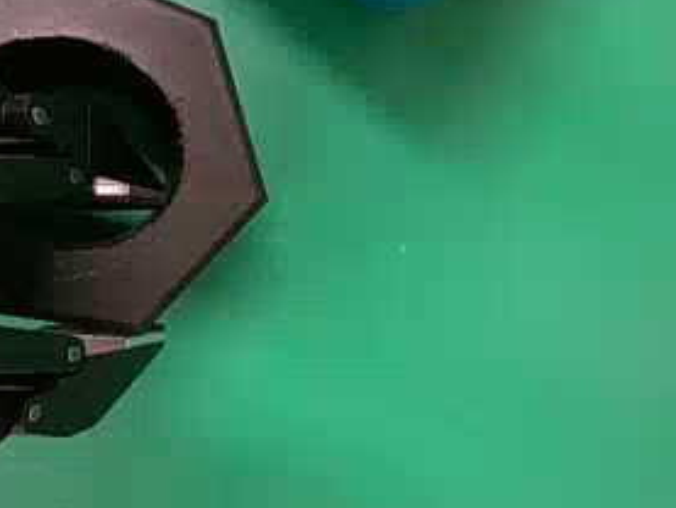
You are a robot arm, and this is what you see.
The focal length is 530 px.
1. depth check: the point at column 335, row 84 vs the point at column 555, row 475, which is farther
The point at column 555, row 475
2. What depth does the camera see the point at column 154, row 440 at?
Approximately 8.5 inches
3. At what distance from the camera does the point at column 303, row 472 appear?
Approximately 9.3 inches
4. What is the depth value of the point at column 352, row 401?
Approximately 9.6 inches
5. Guess how far the point at column 220, row 323 is from the lens.
Approximately 8.8 inches
6. Distance of the point at column 298, row 179 from the lens?
Approximately 9.1 inches
7. Estimate the real-world distance between the point at column 555, row 475 and the point at column 303, row 472.
Approximately 5.9 inches
